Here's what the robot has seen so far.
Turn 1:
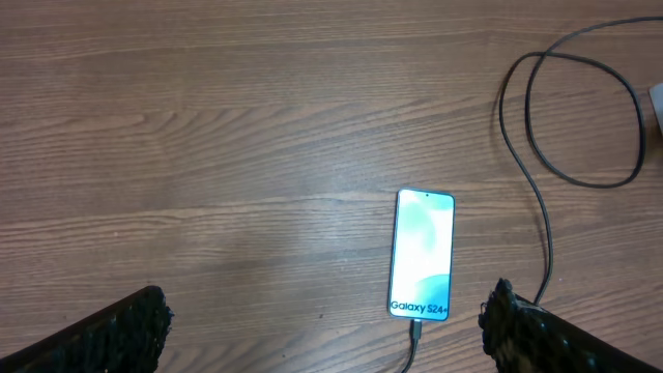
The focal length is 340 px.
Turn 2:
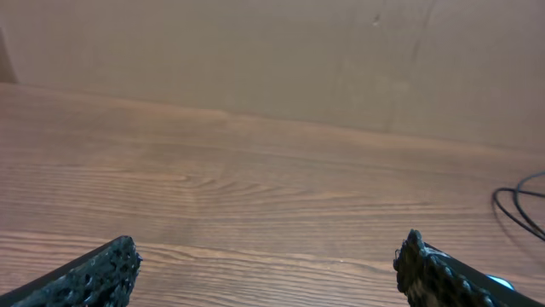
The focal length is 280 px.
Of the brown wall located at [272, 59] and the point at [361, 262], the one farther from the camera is the brown wall located at [272, 59].
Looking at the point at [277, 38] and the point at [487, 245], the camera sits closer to the point at [487, 245].
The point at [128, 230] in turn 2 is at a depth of 30 cm.
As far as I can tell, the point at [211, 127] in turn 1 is 43 cm from the camera.
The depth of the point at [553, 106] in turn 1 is 49 cm.
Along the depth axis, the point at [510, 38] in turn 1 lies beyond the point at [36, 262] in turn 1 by 12 cm.
